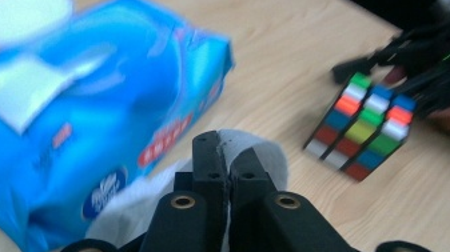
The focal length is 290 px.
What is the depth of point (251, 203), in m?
0.079
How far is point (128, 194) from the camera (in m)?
0.184
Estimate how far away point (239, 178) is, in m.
0.080
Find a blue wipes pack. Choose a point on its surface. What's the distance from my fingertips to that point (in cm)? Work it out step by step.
Where the fingertips would meet: at (215, 166), depth ≈ 11.4 cm
Blue wipes pack: at (46, 123), depth ≈ 15.2 cm
Forward = object depth - fingertip depth = 15.2 - 11.4 = 3.8 cm
Right of the fingertips ≈ -8.6 cm
Down from the fingertips ≈ -2.0 cm
Distance = √(forward² + right² + down²) = √(3.8² + (-8.6)² + (-2.0)²) = 9.6 cm
